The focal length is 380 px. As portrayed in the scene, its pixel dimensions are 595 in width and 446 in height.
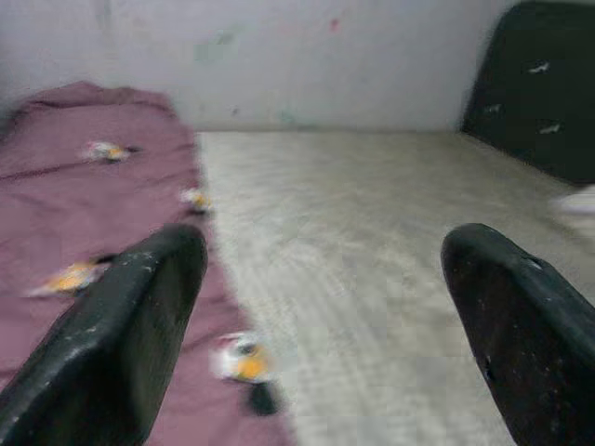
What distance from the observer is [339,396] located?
51.5 cm

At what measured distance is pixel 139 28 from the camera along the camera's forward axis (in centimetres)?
110.5

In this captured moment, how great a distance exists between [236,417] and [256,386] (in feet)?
0.164

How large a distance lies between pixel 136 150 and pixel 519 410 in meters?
1.079

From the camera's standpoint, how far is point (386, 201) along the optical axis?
1027 mm

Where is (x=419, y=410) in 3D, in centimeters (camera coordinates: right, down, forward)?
(16.2, 25.6, 51.0)

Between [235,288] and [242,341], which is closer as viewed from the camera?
[242,341]

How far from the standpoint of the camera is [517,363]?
0.231 ft

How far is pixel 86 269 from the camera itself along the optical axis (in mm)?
624

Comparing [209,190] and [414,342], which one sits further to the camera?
[209,190]

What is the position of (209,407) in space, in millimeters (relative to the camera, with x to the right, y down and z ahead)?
(-110, 225, 456)

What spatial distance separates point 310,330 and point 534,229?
2.410 feet

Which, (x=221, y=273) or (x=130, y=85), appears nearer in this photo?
(x=221, y=273)

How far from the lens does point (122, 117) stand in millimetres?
1070

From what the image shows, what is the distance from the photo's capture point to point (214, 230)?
807 mm

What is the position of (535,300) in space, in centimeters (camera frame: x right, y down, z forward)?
(4.1, 1.4, 6.6)

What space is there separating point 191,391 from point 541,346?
483 millimetres

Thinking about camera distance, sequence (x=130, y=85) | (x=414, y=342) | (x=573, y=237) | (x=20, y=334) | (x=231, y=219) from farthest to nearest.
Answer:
(x=130, y=85), (x=573, y=237), (x=231, y=219), (x=414, y=342), (x=20, y=334)

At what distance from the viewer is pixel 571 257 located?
0.900 meters

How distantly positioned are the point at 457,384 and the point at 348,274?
10.61 inches

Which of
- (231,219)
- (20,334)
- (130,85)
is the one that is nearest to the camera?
(20,334)

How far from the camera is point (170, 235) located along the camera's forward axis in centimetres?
8.7

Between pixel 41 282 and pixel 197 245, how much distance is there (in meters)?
0.636
